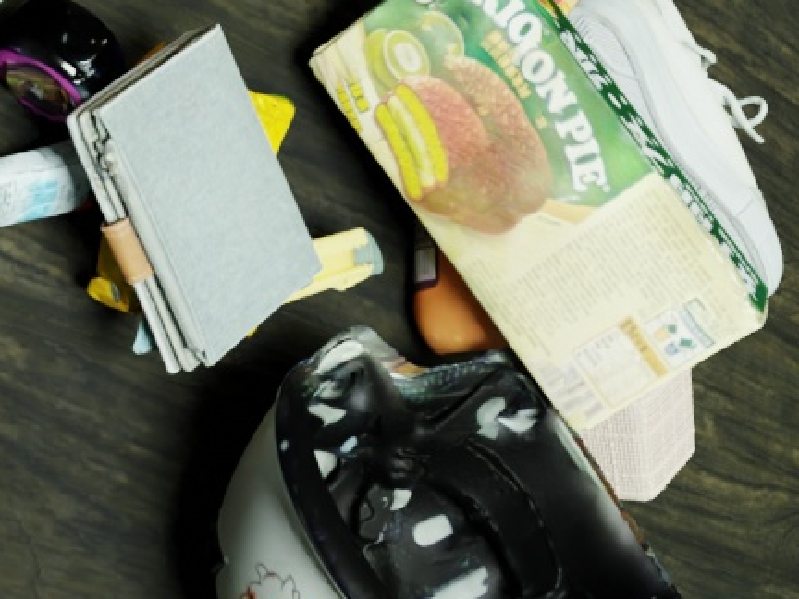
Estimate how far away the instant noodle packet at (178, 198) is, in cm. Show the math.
Edges: (133, 68), (245, 339)
Physical span across the view ≈ 14.3 cm
Span in pixels = √((245 − 133)² + (339 − 68)²) = 293 px
Focal length ≈ 1700 px
Depth = focal length × physical span / span in pixels = 1700 × 14.3 / 293 = 83.0 cm
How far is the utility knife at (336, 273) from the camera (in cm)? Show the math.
Edges: (140, 324), (381, 249)
Physical span across the view ≈ 12.2 cm
Span in pixels = √((381 − 140)² + (324 − 249)²) = 252 px
Depth = focal length × physical span / span in pixels = 1700 × 12.2 / 252 = 82.3 cm
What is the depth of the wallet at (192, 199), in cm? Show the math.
Edges: (134, 67), (249, 336)
Physical span across the view ≈ 13.2 cm
Span in pixels = √((249 − 134)² + (336 − 67)²) = 293 px
Depth = focal length × physical span / span in pixels = 1700 × 13.2 / 293 = 76.6 cm
